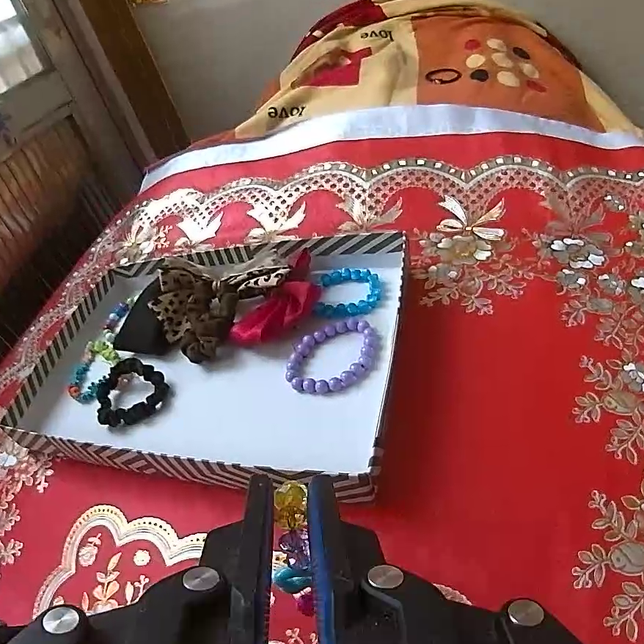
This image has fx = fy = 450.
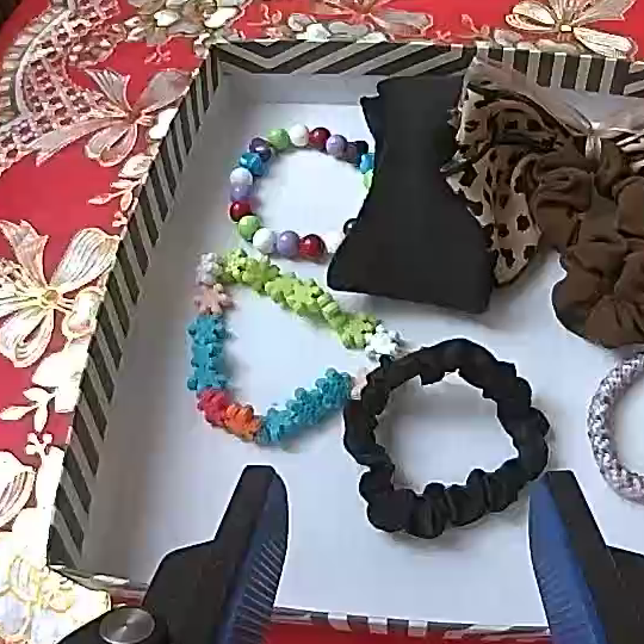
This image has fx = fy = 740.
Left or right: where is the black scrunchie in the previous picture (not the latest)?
Left
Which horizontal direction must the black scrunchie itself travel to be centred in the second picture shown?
Left
